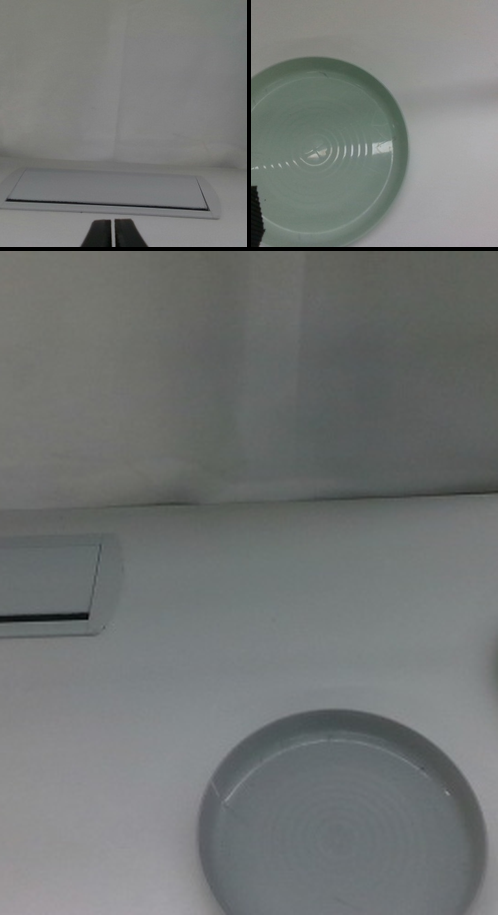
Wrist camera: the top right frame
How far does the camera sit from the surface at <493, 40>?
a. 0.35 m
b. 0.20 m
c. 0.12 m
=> a
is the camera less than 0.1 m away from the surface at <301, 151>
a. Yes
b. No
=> b
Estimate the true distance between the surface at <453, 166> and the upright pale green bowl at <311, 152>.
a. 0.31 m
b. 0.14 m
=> b
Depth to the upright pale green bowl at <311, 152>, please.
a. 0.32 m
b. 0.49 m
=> a
